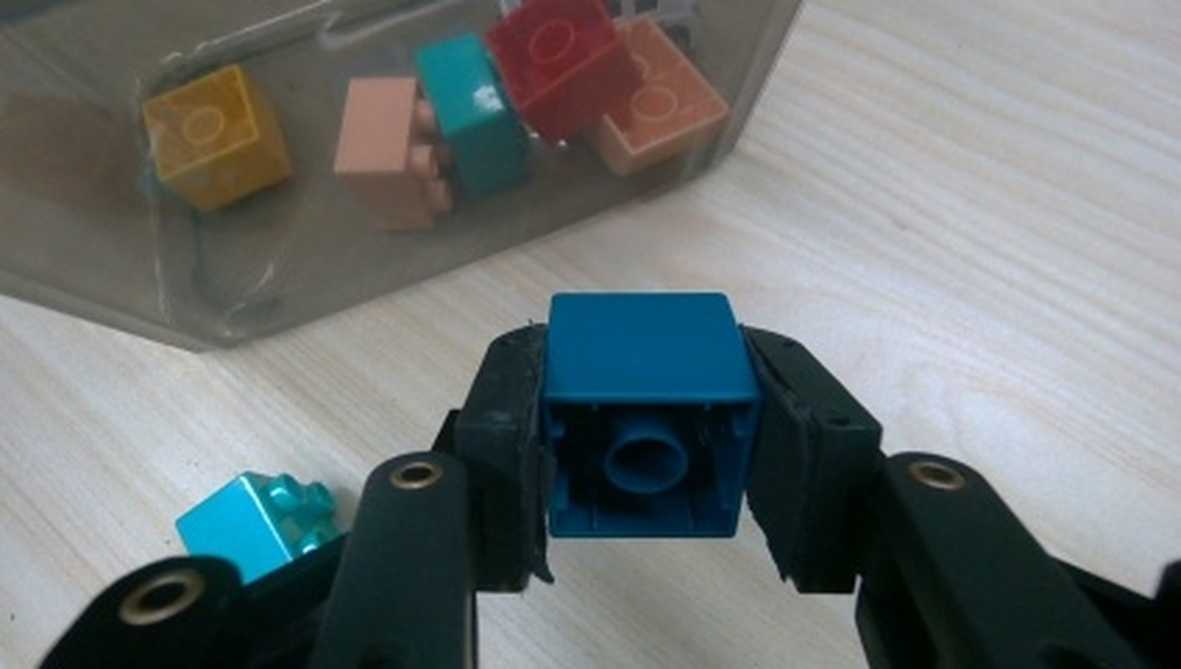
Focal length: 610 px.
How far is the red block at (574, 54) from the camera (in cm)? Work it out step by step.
True size ≈ 2.4 cm
Edges: (509, 91), (614, 33)
Size in pixels = √((614 - 509)² + (91 - 33)²) = 120 px
Depth = focal length · true size / size in pixels = 610 · 2.4 / 120 = 12.2 cm
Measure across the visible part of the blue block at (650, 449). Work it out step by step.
True size ≈ 4.0 cm
Edges: (650, 296), (650, 536)
Size in pixels = 536 - 296 = 240 px
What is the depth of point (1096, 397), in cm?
16.6
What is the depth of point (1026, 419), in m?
0.165
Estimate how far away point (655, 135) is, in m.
0.160
